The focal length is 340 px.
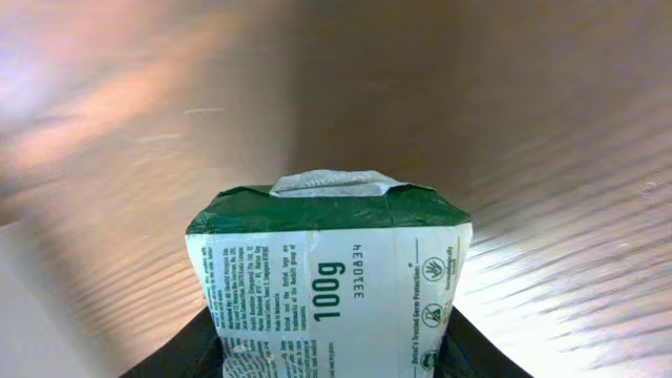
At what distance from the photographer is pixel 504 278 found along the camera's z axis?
11.3 centimetres

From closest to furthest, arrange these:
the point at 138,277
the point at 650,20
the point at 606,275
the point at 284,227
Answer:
the point at 284,227 → the point at 650,20 → the point at 606,275 → the point at 138,277

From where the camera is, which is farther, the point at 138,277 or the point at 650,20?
the point at 138,277

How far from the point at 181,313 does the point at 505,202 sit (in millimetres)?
139

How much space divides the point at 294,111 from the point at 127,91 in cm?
6.5

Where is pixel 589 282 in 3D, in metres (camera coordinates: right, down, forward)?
(0.081, 0.030, 0.107)

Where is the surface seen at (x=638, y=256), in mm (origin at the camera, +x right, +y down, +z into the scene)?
(92, 21, 101)

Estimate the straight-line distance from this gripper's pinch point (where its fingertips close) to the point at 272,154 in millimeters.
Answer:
56

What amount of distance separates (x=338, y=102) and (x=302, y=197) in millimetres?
45

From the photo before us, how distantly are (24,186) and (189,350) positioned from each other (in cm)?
14.6

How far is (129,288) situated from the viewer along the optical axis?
0.154 meters

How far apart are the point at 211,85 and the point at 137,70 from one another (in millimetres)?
30

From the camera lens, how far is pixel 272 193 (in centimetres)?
7.8

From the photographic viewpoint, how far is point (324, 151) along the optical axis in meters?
0.114

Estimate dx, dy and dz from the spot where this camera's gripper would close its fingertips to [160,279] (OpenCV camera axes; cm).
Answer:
(-7.5, 0.5, 5.3)

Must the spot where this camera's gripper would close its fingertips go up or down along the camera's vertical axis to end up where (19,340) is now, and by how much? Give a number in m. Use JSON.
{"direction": "down", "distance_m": 0.047}

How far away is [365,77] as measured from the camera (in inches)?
4.09

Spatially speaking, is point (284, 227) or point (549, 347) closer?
point (284, 227)

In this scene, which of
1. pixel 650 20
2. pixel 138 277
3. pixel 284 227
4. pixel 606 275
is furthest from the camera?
pixel 138 277

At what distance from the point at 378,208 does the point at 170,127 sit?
0.093m

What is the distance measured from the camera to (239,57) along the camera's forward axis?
0.111 meters

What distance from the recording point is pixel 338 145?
0.368 ft

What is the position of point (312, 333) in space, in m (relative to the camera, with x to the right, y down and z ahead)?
(-0.004, 0.028, 0.064)

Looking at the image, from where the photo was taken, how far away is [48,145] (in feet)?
0.460

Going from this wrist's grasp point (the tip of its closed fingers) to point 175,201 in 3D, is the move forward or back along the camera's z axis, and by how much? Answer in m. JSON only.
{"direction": "forward", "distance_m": 0.039}

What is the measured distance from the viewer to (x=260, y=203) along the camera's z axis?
0.072 metres
